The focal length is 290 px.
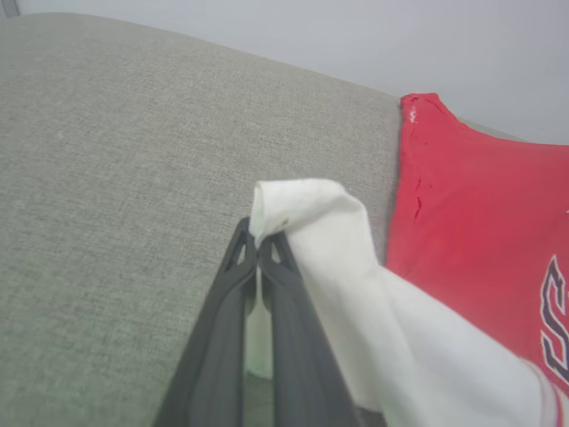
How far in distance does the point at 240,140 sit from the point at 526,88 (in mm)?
584

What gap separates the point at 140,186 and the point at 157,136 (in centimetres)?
4.7

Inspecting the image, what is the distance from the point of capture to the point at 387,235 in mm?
185

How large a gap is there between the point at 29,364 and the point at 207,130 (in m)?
0.161

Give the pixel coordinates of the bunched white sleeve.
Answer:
(333,238)

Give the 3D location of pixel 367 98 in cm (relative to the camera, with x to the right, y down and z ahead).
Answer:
(9.4, -13.1, 33.0)

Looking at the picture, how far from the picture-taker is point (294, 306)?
71 millimetres

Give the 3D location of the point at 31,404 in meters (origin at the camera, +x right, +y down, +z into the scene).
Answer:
(-0.088, 0.067, 0.095)

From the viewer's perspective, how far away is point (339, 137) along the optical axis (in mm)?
245

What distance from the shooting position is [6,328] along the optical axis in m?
0.104

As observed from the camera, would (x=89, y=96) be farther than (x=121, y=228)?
Yes

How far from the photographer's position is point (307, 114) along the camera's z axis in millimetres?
258

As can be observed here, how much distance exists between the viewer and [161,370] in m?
0.112

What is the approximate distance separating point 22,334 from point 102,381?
0.037 meters

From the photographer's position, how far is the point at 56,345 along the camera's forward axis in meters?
0.106

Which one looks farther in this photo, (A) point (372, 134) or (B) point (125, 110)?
(A) point (372, 134)

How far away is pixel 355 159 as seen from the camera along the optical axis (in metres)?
0.227

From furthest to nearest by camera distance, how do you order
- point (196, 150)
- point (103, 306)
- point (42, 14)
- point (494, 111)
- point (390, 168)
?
point (494, 111)
point (42, 14)
point (390, 168)
point (196, 150)
point (103, 306)

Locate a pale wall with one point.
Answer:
(428, 42)
